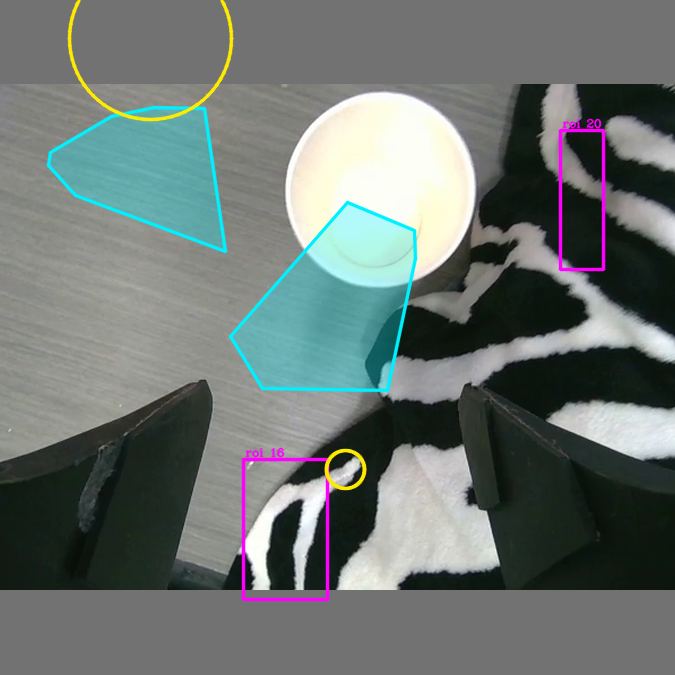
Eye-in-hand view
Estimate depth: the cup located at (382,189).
29.0 cm

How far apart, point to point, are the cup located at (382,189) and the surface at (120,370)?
23.6 cm

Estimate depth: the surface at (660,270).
17.5 cm

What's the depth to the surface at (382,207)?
29.1 cm

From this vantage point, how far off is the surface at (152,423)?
10.5 cm

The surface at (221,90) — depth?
31.6 cm

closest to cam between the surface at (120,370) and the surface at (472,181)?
the surface at (472,181)

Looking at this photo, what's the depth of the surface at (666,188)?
18.1 cm

